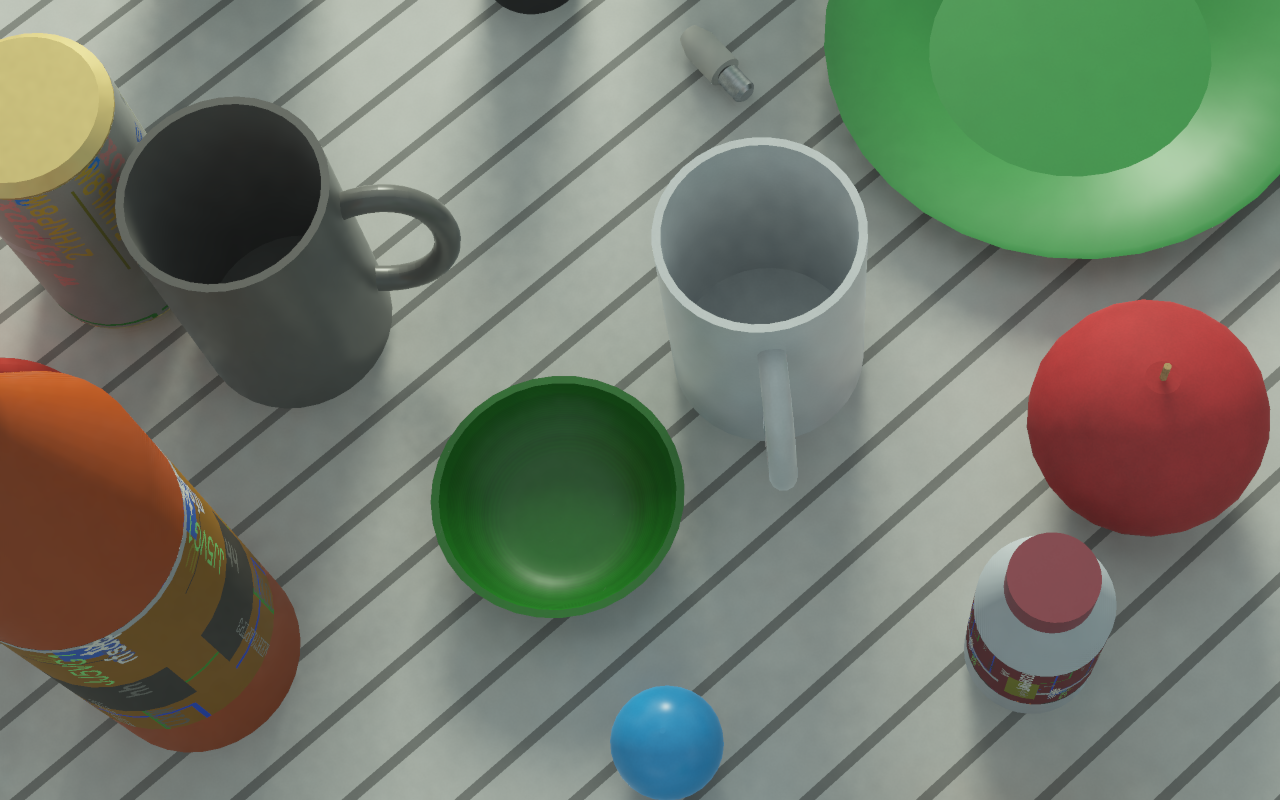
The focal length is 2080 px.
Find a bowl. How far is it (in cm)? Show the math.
Position in the image: (557, 496)
Edges: (431, 497), (683, 497)
Apparent span = 683 - 431 = 252 px
Actual span ≈ 9.3 cm
Depth = focal length * actual span / apparent span = 2080 * 9.3 / 252 = 76.8 cm
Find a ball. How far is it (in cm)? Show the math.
Position in the image: (671, 752)
Edges: (610, 743), (723, 743)
Apparent span = 723 - 610 = 113 px
Actual span ≈ 3.9 cm
Depth = focal length * actual span / apparent span = 2080 * 3.9 / 113 = 71.8 cm
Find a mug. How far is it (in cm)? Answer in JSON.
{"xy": [245, 217], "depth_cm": 80.9}
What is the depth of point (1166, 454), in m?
0.70
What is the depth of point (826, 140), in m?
0.83
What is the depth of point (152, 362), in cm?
82.2
